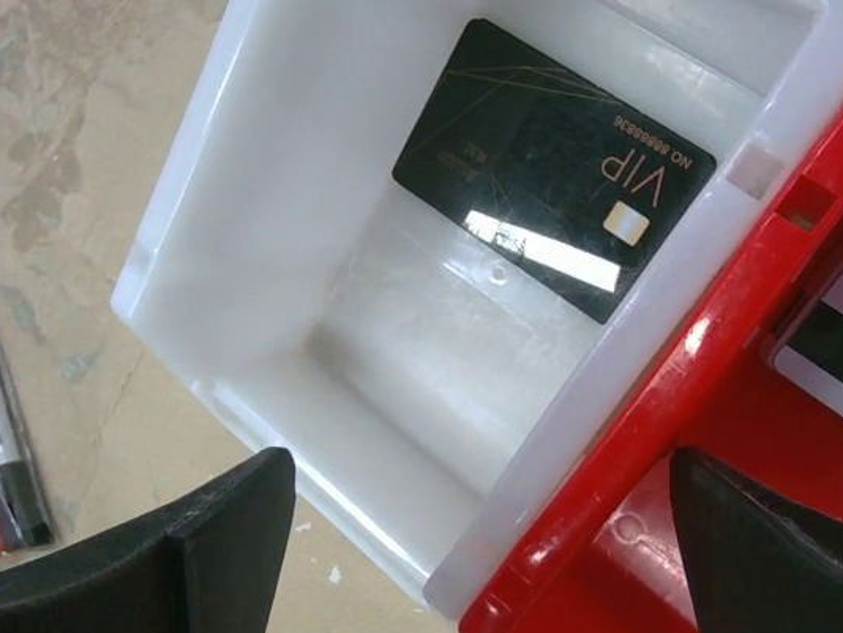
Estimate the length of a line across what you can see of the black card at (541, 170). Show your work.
Actual size ≈ 5.4 cm
Opposite edges: (490, 247), (597, 87)
Size in pixels = sqrt((597 - 490)^2 + (247 - 87)^2) = 192 px
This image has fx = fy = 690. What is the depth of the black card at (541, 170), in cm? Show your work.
Distance = focal length * actual size / size in pixels = 690 * 5.4 / 192 = 19.4 cm
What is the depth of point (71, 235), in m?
0.291
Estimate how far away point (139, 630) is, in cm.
8.4
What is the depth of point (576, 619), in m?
0.185
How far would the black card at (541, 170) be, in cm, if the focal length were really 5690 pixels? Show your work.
Distance = focal length * actual size / size in pixels = 5690 * 5.4 / 192 = 160.0 cm
